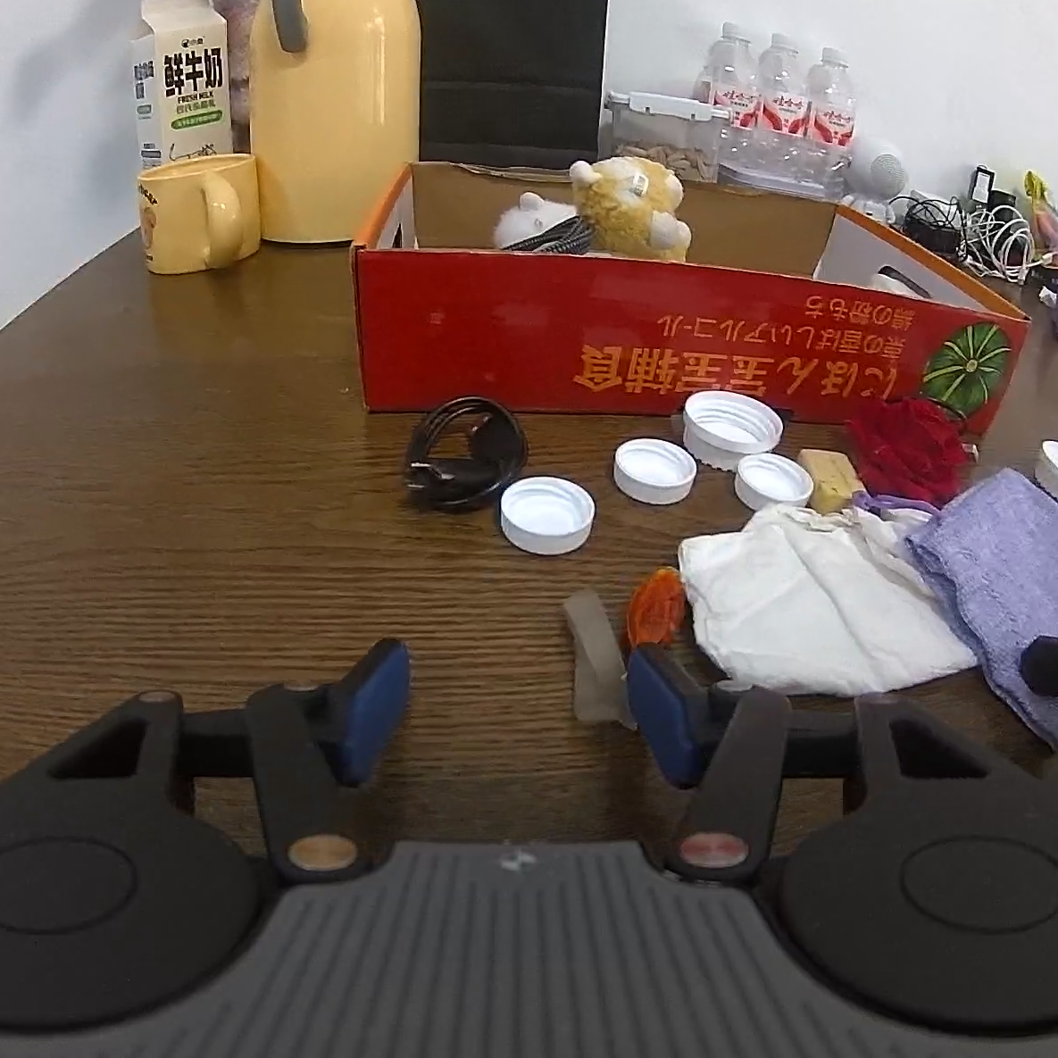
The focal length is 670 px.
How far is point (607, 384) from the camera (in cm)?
27.0
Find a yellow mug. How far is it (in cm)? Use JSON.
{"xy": [200, 217], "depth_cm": 40.1}
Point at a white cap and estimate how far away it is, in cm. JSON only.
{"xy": [547, 515], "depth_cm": 21.1}
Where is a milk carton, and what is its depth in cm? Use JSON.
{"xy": [179, 44], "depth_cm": 42.1}
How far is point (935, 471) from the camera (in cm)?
22.7
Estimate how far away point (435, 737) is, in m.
0.155
